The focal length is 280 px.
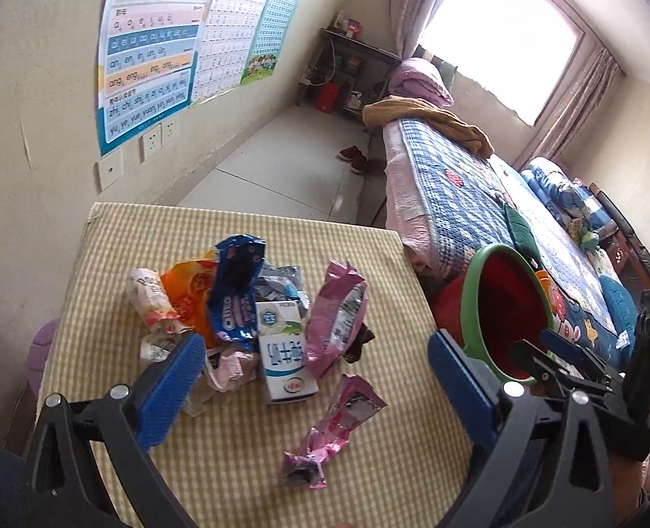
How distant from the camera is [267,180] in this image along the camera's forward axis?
1239mm

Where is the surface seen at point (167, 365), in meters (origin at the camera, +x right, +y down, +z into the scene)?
(-0.053, 0.036, 0.079)

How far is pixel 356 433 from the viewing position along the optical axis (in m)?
0.272

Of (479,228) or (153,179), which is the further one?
(153,179)

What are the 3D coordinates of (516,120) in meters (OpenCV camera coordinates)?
(1.959, -1.433, 2.004)

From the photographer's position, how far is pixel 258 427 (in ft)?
0.797

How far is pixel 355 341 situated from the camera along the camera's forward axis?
307mm

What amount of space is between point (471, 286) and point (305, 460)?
30.5cm

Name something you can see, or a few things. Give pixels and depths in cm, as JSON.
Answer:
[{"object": "crumpled pink wrapper", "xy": [333, 431], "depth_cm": 25.8}, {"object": "white milk carton", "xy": [286, 357], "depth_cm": 26.7}, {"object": "pink bag", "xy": [339, 317], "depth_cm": 28.7}, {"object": "blue Oreo bag", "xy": [237, 297], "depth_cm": 28.0}, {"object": "blue quilt", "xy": [476, 198], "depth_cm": 77.8}, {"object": "checked table", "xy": [239, 475], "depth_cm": 20.2}]

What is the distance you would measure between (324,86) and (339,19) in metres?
0.689

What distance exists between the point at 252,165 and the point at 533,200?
166.0 centimetres

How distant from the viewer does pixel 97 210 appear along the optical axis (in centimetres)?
31.1

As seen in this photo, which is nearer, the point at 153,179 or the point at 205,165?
the point at 153,179

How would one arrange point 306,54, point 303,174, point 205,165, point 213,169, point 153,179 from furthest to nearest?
point 306,54
point 303,174
point 213,169
point 205,165
point 153,179

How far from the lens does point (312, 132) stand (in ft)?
5.757

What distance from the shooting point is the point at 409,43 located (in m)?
1.698

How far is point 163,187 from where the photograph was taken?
0.823m

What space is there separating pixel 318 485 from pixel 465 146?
60.87 inches
